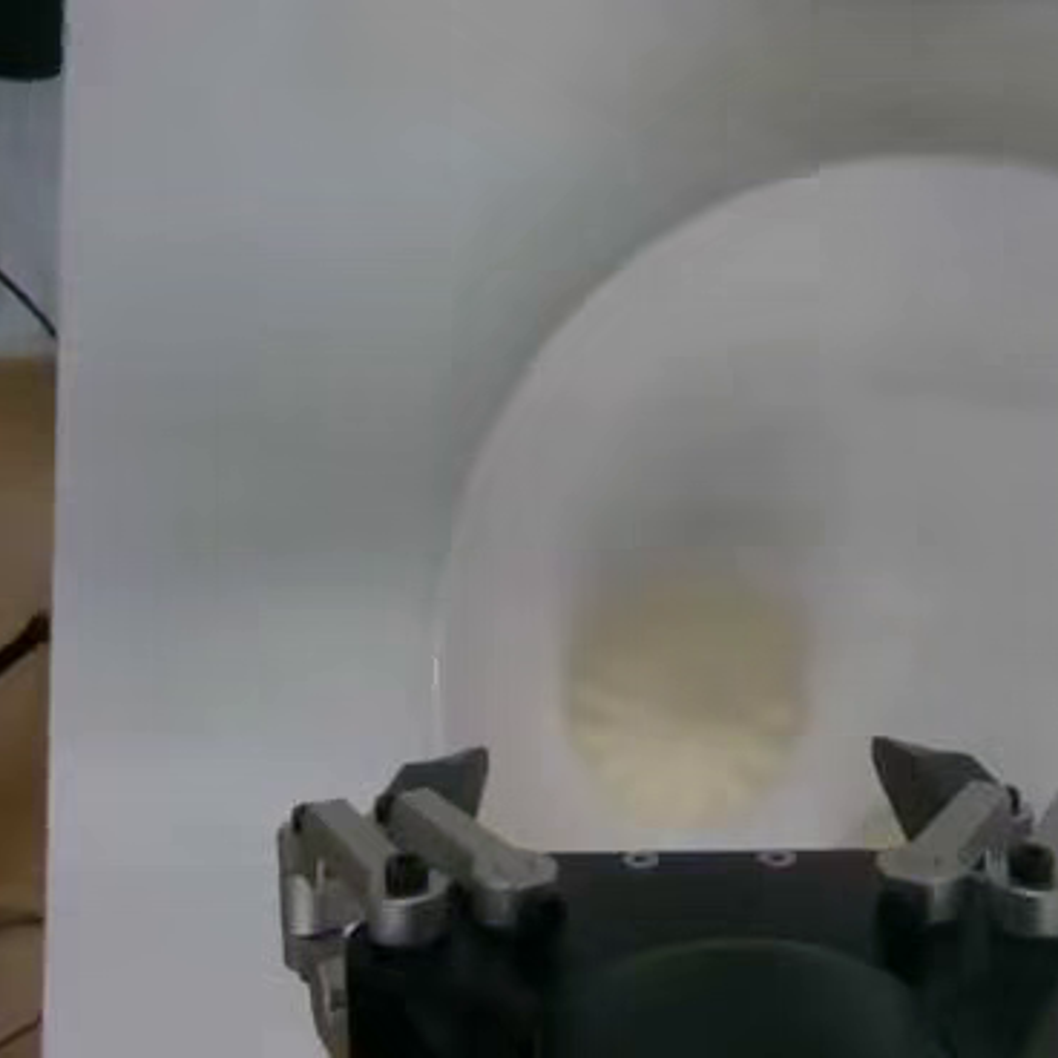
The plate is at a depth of 0.313 meters.
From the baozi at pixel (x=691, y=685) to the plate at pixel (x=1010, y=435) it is 0.134 meters.
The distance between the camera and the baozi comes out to 0.312 meters.
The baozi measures 0.079 meters across.
